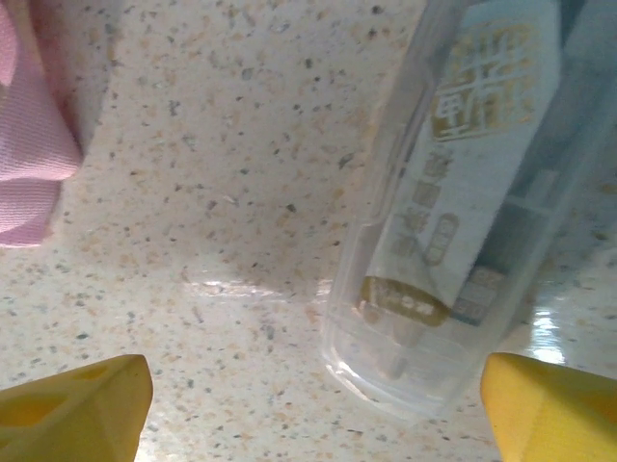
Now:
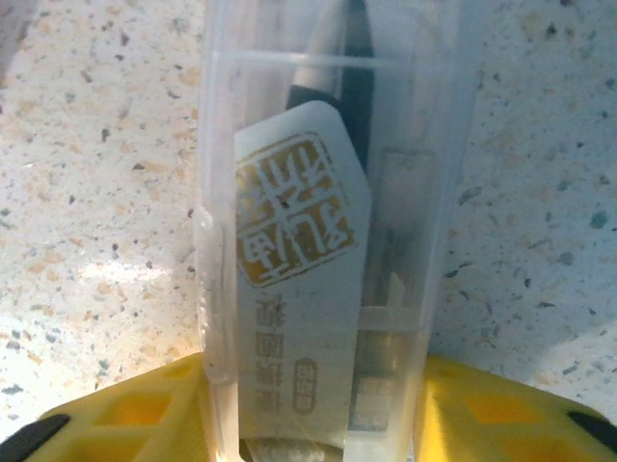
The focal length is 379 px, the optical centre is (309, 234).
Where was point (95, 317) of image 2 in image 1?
[121, 279]
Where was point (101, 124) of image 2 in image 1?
[109, 149]
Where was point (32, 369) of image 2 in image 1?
[90, 320]
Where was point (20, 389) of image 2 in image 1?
[86, 335]
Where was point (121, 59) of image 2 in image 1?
[114, 107]
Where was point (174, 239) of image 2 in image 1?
[159, 219]
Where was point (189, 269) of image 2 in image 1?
[171, 239]
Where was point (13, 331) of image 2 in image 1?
[78, 293]
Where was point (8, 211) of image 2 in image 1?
[67, 212]
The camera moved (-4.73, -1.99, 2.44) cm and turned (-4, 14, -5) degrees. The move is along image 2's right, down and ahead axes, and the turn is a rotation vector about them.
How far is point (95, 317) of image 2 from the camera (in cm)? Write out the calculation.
In image 1: (121, 279)
Lens distortion: small
With the camera's turn undone = (121, 279) rotated by (4, -14, 5) degrees = (-15, 234)
Disparity in x = -15 - 95 = -110 px
Pixels from centre = -15 - 309 = -324 px
Depth = (focal length * move right - pixels from centre * move ahead) / disparity = (379 * (-4.73) - (-324) * 2.44) / (-110) = (-1792.67 - (-790.56)) / (-110) = -1002.11 / (-110) = 9.1 cm
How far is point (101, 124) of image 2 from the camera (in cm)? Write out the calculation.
In image 1: (109, 149)
Lens distortion: small
With the camera's turn undone = (109, 149) rotated by (4, -14, 5) degrees = (-25, 76)
Disparity in x = -25 - 101 = -126 px
Pixels from centre = -25 - 309 = -334 px
Depth = (focal length * move right - pixels from centre * move ahead) / disparity = (379 * (-4.73) - (-334) * 2.44) / (-126) = (-1792.67 - (-814.96)) / (-126) = -977.71 / (-126) = 7.8 cm
